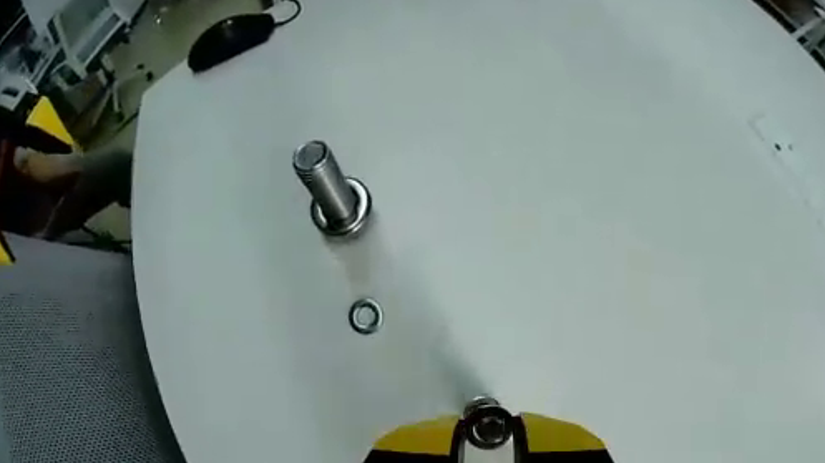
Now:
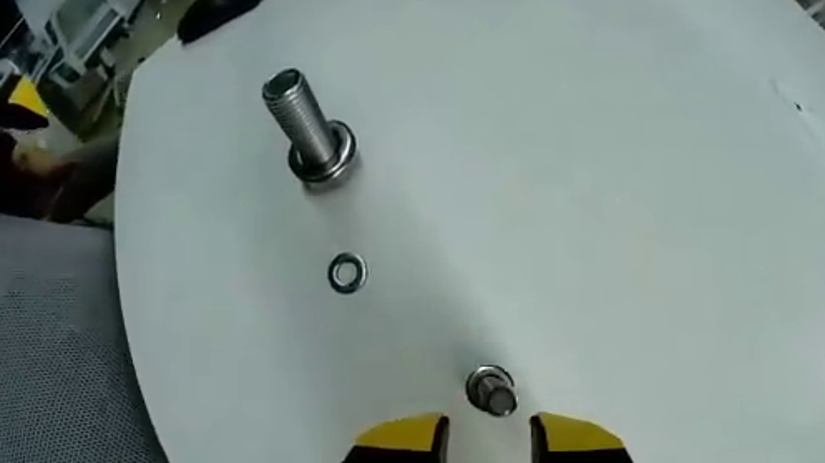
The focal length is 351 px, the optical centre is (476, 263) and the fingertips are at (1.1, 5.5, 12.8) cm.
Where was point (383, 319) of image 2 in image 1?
[396, 357]
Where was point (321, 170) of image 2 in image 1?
[340, 224]
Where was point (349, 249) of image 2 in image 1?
[367, 296]
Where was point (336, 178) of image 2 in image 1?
[355, 232]
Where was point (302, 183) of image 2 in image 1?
[323, 234]
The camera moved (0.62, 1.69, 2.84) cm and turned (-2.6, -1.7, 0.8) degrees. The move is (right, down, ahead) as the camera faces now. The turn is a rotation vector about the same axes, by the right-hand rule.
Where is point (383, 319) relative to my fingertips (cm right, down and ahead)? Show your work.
In image 1: (396, 357)
Lens distortion: small
Corrected for the turn = (396, 357) rotated by (2.6, 1.7, -0.8) degrees = (409, 341)
Shift in x = 409 - 383 = 26 px
Pixels from centre = 409 - 476 = -67 px
Depth = (focal length * move right - pixels from centre * move ahead) / shift = (351 * 0.62 - (-67) * 2.84) / 26 = (217.62 - (-190.28)) / 26 = 407.9 / 26 = 15.7 cm
Right of the camera ≈ -4.3 cm
Down from the camera ≈ 2.6 cm
Offset = (right, down, depth) - fingertips = (-4.3, 2.6, 15.7) - (1.1, 5.5, 12.8) = (-5.4, -2.9, 2.9) cm
Between the fingers? no
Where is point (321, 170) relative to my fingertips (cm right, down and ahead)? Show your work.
In image 1: (340, 224)
Lens distortion: too large to triangulate
Depth by eye ≈ 15.4 cm
Right of the camera ≈ -7.5 cm
Down from the camera ≈ -4.5 cm
Offset = (right, down, depth) - fingertips = (-7.5, -4.5, 15.4) - (1.1, 5.5, 12.8) = (-8.6, -10.0, 2.6) cm
Between the fingers? no
